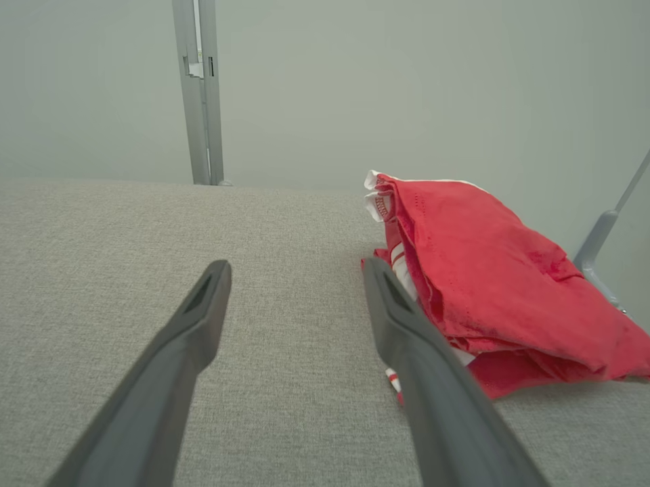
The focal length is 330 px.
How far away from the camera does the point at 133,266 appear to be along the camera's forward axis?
0.888 ft

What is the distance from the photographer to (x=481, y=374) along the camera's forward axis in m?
0.216

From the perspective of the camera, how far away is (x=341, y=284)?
28.9 cm

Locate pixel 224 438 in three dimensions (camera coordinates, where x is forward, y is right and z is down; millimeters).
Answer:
(176, -54, 107)

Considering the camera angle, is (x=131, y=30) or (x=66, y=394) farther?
(x=131, y=30)

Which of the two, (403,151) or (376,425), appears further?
(403,151)

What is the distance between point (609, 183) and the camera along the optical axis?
850mm

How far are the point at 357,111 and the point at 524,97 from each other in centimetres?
34.1

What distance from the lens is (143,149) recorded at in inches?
27.61

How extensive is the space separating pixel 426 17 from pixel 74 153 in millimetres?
787

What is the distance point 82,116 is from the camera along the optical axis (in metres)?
0.651

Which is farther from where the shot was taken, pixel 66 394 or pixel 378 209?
pixel 378 209

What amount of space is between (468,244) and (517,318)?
52 mm

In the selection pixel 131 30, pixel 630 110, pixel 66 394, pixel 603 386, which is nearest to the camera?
pixel 66 394

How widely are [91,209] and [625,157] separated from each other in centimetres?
106.8

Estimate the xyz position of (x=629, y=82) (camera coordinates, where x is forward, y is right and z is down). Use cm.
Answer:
(72.2, 62.0, -33.0)

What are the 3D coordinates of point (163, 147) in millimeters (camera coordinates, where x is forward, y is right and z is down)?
(704, -357, -213)

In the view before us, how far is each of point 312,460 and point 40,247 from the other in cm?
29.6

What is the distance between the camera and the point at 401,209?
0.760ft

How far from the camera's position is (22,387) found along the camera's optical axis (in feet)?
0.576

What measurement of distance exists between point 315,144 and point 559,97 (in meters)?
0.508

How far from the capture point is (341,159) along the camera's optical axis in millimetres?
765

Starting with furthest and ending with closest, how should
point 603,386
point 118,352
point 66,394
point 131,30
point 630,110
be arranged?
1. point 630,110
2. point 131,30
3. point 603,386
4. point 118,352
5. point 66,394
